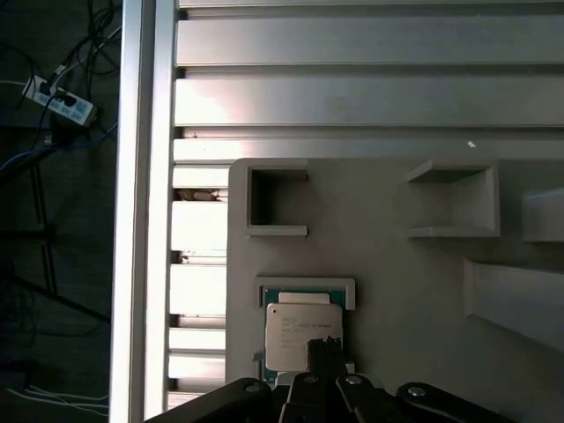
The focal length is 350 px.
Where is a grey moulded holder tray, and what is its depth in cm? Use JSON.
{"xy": [464, 185], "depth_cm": 19.4}
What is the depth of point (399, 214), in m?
0.210
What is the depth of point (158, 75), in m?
0.228
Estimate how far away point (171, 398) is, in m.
0.220
